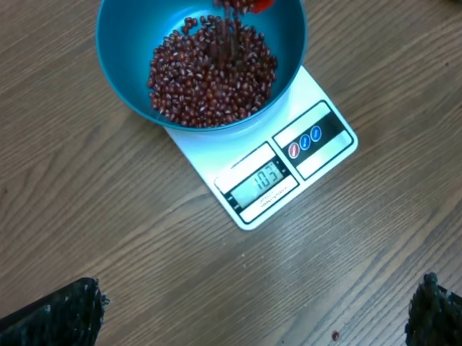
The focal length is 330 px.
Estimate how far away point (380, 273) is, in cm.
33.7
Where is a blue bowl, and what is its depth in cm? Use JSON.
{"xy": [136, 21], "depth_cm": 29.6}
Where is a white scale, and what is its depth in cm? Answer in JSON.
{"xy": [259, 160], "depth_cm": 32.9}
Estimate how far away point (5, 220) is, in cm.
33.7
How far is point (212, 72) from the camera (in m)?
0.30
